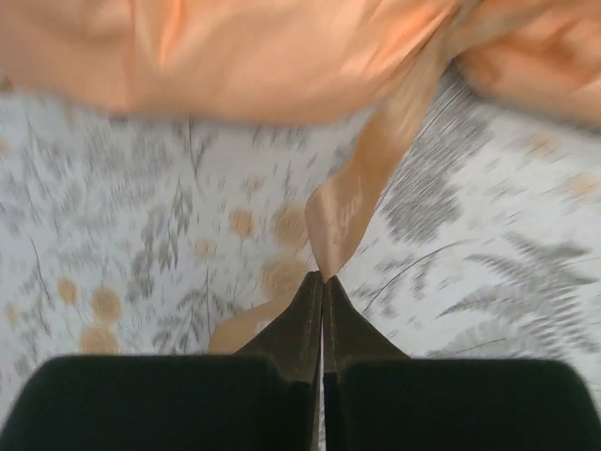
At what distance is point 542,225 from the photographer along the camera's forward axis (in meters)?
0.238

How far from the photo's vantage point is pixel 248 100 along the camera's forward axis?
8.08 inches

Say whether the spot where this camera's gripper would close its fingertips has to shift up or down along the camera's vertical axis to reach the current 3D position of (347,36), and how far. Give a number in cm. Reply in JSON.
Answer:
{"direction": "up", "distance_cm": 11.0}

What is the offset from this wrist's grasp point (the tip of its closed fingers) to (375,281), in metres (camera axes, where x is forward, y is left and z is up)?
(0.124, -0.042, -0.018)

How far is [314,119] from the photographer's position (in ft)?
0.744

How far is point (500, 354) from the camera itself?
10.04 inches

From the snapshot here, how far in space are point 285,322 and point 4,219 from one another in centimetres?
36.3

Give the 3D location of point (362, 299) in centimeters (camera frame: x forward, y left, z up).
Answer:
(27.7, -4.4, -5.1)

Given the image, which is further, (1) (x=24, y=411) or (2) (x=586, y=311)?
(2) (x=586, y=311)

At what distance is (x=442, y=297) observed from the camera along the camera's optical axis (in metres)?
0.261

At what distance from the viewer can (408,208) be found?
0.261 metres

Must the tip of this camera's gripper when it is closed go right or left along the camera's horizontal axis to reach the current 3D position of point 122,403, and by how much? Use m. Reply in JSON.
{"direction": "left", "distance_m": 0.023}

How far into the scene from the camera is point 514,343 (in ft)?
0.825

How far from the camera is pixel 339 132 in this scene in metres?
0.267

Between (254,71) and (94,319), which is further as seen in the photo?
(94,319)

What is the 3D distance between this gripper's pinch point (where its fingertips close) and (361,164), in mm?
130

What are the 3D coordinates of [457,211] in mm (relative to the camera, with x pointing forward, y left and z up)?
(252, -101, 9)

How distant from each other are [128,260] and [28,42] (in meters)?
0.172

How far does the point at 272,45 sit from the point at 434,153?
12.3 centimetres

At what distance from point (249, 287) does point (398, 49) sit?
0.190 m

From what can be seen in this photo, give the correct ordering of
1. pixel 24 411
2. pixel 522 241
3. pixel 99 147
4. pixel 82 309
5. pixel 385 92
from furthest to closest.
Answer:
1. pixel 82 309
2. pixel 99 147
3. pixel 522 241
4. pixel 385 92
5. pixel 24 411

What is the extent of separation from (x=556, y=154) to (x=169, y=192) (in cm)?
26.4

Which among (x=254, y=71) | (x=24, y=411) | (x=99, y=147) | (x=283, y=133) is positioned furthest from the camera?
(x=99, y=147)

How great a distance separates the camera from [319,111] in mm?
220

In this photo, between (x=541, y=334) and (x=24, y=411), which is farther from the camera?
(x=541, y=334)

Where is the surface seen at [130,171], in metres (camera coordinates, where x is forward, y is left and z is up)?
(0.318, 0.129, 0.041)

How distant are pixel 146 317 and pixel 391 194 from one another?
217 millimetres
